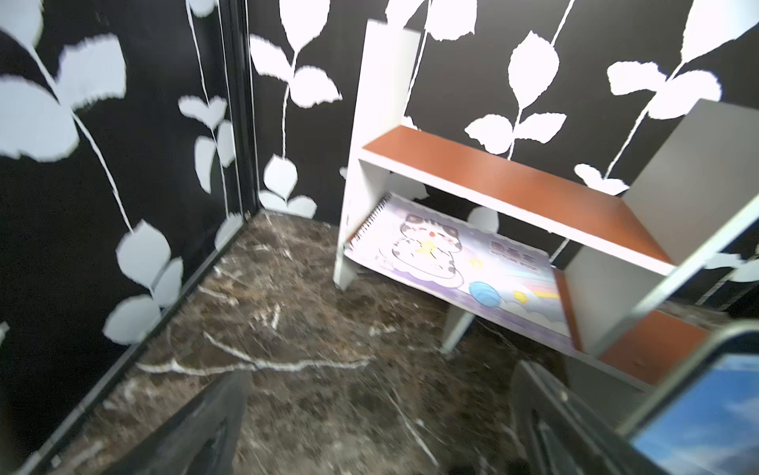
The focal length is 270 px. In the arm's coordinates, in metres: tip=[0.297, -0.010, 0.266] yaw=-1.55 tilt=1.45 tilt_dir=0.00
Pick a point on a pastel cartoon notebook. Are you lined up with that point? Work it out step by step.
Pastel cartoon notebook: at (488, 274)
Where the gripper would land if it went straight down: below the picture
Offset right in the picture ≈ 0.184 m
Offset up in the picture ≈ 0.219 m
Picture right, in the arm's axes = (cos(yaw), sin(yaw)) = (cos(-1.55), sin(-1.55)) = (0.021, -1.000)
Picture up, in the arm's axes = (-sin(yaw), cos(yaw)) = (1.000, 0.021)
Move = offset right · picture right + offset up · picture up = 0.184 · (0.021, -1.000) + 0.219 · (1.000, 0.021) = (0.223, -0.179) m
Goal = tip + move = (0.297, -0.010) + (0.223, -0.179) = (0.520, -0.189) m
Length of the move = √(0.223² + (-0.179)²) = 0.286 m
Lined up (within 0.02 m)? 0.286 ≥ 0.02, so no
